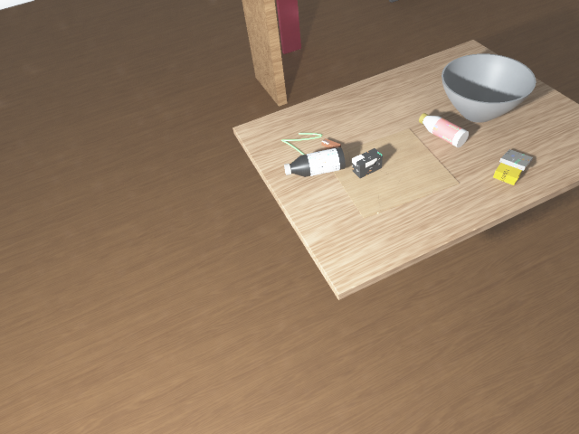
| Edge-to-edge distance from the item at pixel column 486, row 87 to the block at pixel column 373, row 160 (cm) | 25.2 cm |
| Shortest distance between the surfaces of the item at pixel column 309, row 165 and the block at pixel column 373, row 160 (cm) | 2.0 cm |
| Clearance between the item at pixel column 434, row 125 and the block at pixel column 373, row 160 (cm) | 18.4 cm |
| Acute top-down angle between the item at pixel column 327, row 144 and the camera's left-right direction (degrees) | 35° |
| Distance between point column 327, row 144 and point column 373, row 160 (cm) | 16.4 cm |
